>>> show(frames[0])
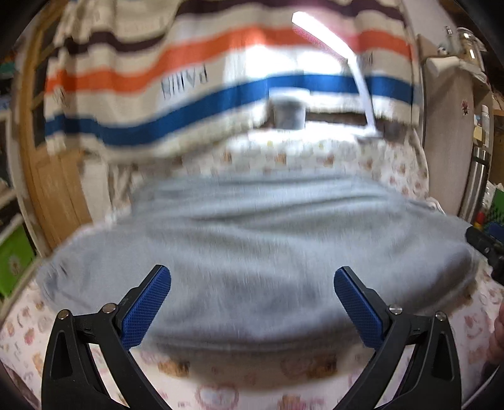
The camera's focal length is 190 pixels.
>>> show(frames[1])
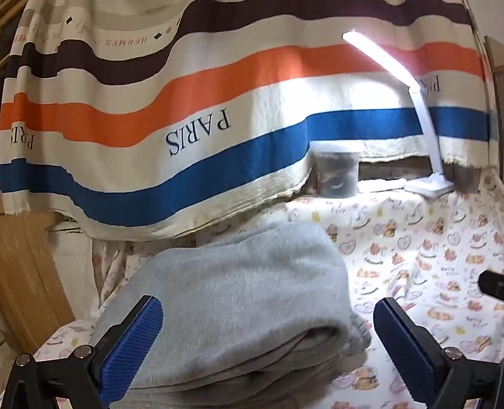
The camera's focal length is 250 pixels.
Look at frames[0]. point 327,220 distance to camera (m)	0.290
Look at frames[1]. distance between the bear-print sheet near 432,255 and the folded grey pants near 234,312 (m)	0.448
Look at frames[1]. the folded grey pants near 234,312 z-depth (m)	0.219
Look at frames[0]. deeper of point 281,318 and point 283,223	point 283,223
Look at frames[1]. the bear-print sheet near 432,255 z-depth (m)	0.428
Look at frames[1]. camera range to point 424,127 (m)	0.420
